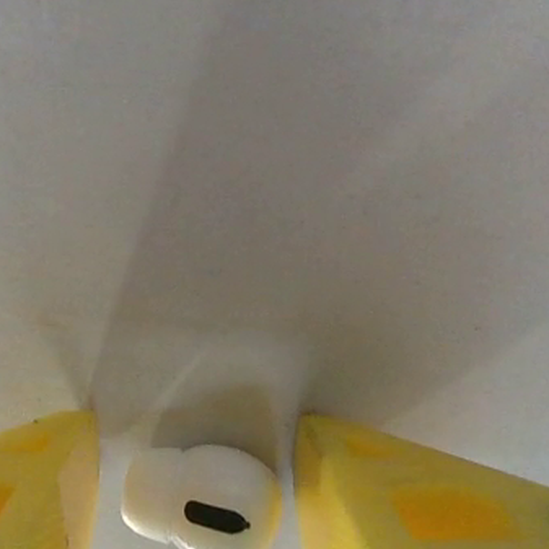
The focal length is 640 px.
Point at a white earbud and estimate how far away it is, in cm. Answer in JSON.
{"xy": [207, 499], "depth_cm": 8.6}
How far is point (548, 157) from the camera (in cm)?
6.9
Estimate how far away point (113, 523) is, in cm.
10.2
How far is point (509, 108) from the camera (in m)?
0.066
